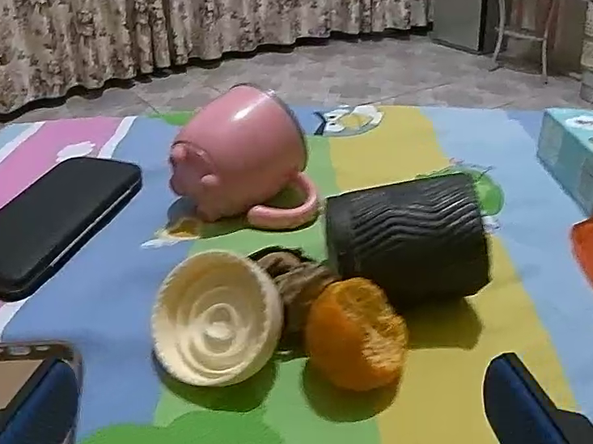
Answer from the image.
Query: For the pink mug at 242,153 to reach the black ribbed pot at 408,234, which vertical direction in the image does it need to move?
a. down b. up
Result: a
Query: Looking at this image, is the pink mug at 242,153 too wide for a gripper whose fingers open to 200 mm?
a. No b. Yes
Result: a
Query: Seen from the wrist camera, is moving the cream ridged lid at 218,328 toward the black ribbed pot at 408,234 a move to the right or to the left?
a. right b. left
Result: a
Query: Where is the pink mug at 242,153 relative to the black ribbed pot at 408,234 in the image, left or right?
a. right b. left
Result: b
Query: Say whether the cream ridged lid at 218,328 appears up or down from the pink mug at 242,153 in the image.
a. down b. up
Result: a
